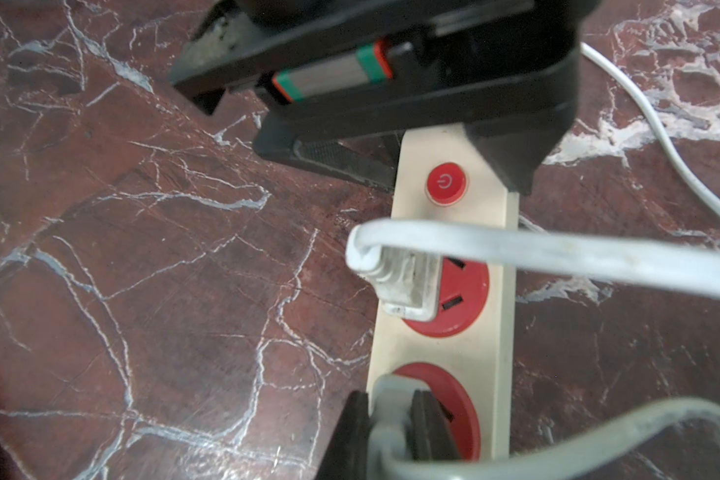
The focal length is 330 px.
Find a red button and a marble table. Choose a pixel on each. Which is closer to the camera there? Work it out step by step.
Red button: pixel (446, 183), depth ≈ 12.8 cm
Marble table: pixel (130, 260), depth ≈ 16.5 cm
Compare the depths: 12.8 < 16.5
Closer: red button
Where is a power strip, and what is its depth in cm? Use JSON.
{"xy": [501, 337], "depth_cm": 11.0}
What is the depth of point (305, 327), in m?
0.152
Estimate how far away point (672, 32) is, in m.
0.185
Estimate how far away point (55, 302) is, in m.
0.161
